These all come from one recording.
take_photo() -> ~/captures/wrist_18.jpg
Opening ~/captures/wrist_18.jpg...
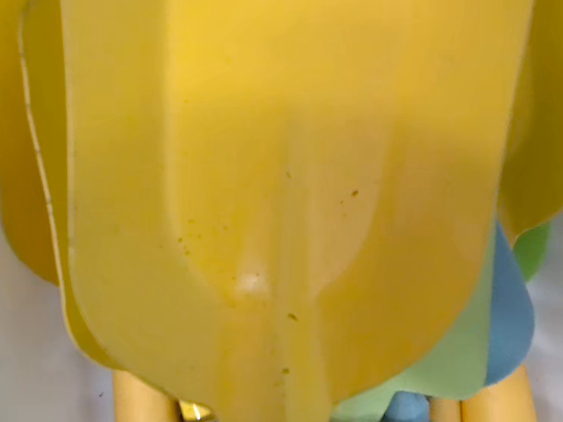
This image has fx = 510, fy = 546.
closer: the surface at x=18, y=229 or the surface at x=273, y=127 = surface at x=273, y=127
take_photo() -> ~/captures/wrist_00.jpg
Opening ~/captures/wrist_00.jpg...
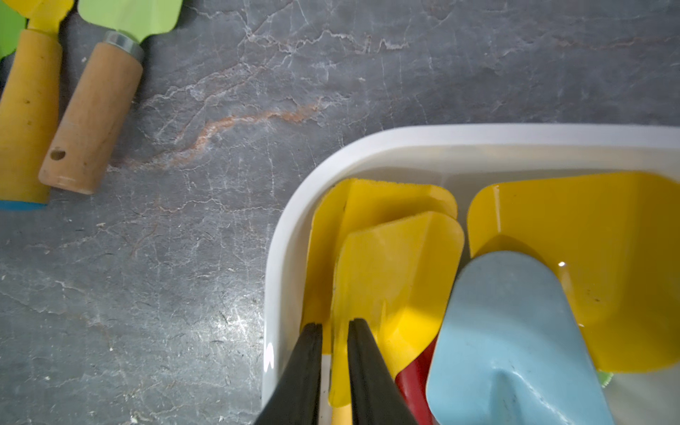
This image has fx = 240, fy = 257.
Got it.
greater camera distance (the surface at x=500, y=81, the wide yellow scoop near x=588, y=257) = surface at x=500, y=81
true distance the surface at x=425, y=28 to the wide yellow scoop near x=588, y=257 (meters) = 0.132
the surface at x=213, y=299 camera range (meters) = 0.155
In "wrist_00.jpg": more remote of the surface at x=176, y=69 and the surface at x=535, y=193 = surface at x=176, y=69
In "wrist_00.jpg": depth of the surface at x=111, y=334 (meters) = 0.164
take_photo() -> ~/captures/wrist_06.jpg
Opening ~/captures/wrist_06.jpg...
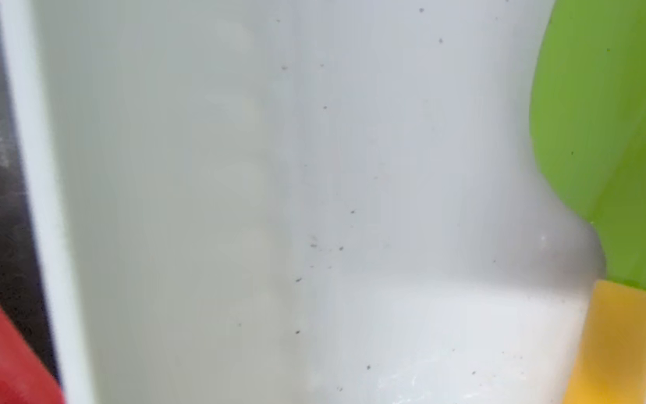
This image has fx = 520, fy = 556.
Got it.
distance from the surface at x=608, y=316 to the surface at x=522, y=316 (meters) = 0.025
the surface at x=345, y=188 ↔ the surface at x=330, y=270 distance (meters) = 0.022
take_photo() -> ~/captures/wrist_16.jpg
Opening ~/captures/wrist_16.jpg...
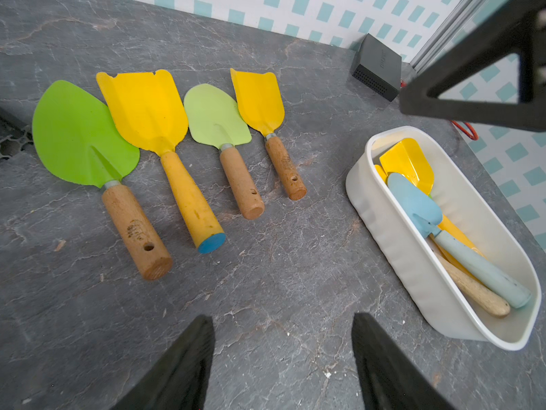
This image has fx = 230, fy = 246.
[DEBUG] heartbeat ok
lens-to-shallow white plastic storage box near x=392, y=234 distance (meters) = 0.257
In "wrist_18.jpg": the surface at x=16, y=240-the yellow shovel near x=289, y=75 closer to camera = yellow shovel near x=289, y=75
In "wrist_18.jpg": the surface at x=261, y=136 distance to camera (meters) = 0.092
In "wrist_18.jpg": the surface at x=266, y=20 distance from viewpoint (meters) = 0.092
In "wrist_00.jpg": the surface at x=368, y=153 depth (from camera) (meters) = 0.077
